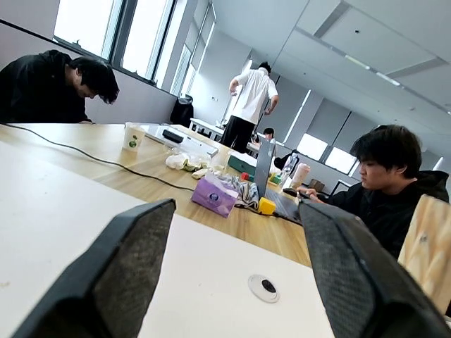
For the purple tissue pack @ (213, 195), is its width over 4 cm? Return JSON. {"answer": true}
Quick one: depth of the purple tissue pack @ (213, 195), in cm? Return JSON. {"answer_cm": 53.4}
